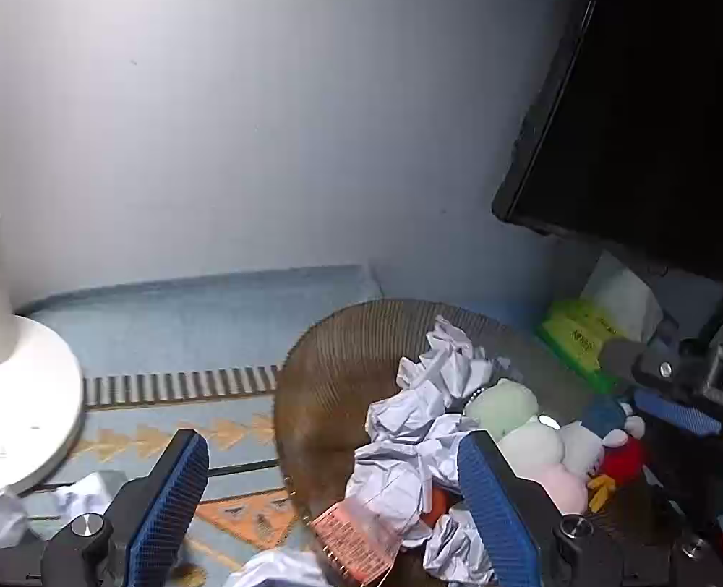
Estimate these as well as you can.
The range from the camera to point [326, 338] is 292 mm.
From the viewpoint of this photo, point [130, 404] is 266 mm away.
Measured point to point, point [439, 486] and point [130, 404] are 209 mm apart.
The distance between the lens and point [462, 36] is 336 mm.
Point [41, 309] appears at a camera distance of 294 mm.
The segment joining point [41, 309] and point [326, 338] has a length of 236 mm.
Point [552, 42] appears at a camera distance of 374 mm.
